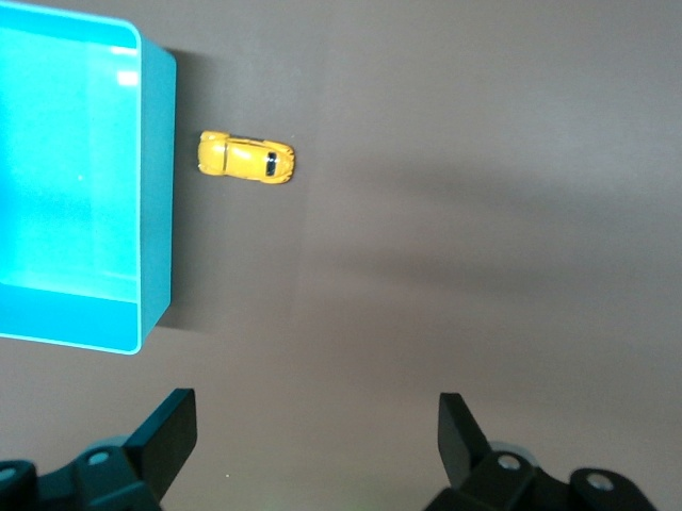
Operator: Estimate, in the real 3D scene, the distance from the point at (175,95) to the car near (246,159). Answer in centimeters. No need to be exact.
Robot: Looks like 11cm.
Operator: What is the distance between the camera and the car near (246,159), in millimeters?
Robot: The camera is 446mm from the car near (246,159).
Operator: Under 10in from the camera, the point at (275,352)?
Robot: no
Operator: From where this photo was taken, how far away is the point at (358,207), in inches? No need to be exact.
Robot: Close to 19in.
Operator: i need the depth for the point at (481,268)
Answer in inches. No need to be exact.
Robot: 20in.
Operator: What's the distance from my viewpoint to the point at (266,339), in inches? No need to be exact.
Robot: Roughly 21in.
